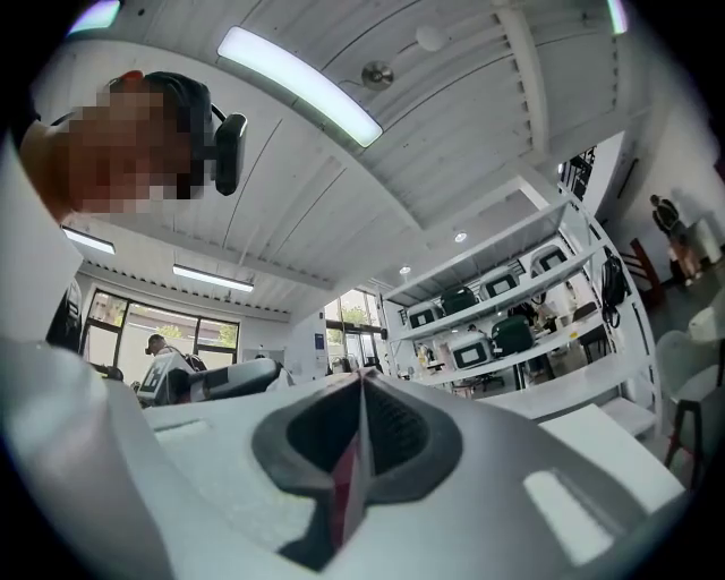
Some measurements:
Operator: What's the straight distance from the surface at (x=369, y=205) over to the surface at (x=350, y=186)? Give it in m. No need to be exact. Just the number.
Robot: 0.4
Operator: In terms of distance to the camera, which is greater: the surface at (x=369, y=205) or the surface at (x=350, y=186)?
Robot: surface at (x=369, y=205)
Operator: Depth of the surface at (x=483, y=272) from the viewer? Give it in m. No need to be exact. Just the number.
Robot: 1.6
